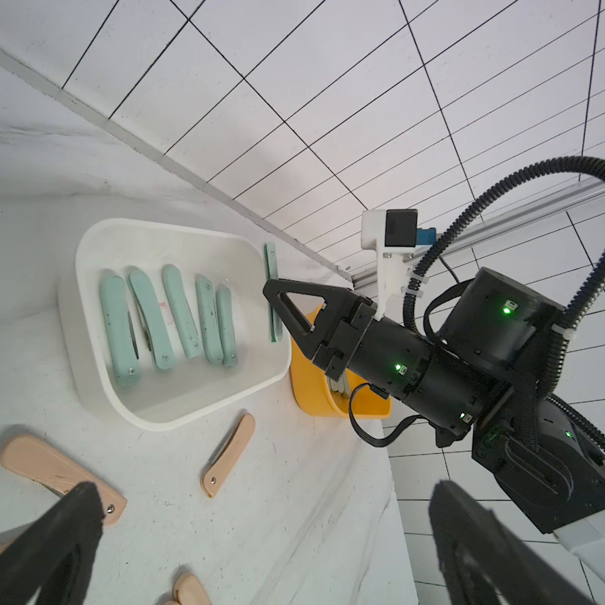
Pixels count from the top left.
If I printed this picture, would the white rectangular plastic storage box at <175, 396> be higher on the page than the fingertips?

yes

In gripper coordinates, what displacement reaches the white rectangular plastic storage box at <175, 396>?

0.082 m left, 0.142 m down and 0.202 m forward

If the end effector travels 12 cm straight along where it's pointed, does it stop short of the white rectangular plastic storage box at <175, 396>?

yes

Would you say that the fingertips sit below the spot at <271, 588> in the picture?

no

